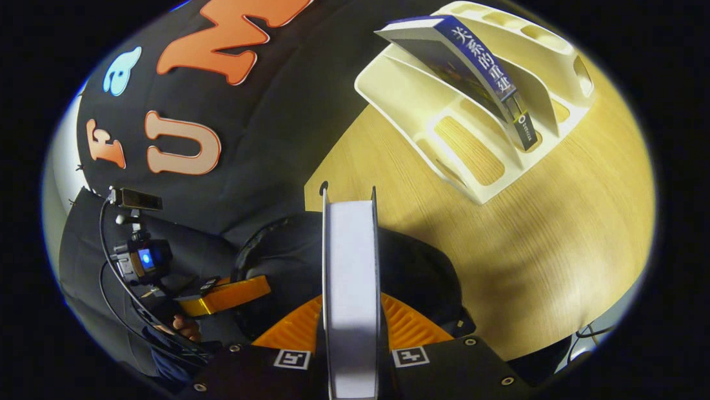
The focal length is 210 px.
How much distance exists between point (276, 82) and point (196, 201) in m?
0.671

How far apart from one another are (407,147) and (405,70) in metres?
0.188

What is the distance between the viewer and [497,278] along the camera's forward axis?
0.655 feet

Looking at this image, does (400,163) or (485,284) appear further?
(400,163)

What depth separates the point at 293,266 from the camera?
0.213m

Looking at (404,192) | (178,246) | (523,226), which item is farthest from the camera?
(178,246)

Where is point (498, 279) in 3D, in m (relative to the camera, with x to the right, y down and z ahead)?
(0.184, 0.109, 0.197)

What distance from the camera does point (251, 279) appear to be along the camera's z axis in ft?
0.630

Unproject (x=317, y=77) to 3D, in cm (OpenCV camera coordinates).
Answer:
(-9.6, -38.0, 46.8)

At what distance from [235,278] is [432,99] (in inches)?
17.58

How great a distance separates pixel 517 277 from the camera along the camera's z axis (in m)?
0.177

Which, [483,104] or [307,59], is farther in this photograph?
[307,59]

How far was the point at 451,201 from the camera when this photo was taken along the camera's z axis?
11.82 inches

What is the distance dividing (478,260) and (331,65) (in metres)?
0.586

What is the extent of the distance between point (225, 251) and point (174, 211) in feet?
1.139

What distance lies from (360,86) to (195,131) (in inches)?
20.90

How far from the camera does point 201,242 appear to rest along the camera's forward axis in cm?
76.4

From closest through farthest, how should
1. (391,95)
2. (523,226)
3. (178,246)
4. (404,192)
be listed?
(523,226) → (391,95) → (404,192) → (178,246)

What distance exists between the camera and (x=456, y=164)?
0.306 m

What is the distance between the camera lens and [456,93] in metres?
0.322

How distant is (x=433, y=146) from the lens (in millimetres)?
355

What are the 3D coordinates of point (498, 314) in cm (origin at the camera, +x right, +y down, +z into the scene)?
(18.4, 15.7, 17.4)

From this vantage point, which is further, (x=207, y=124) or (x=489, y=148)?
(x=207, y=124)
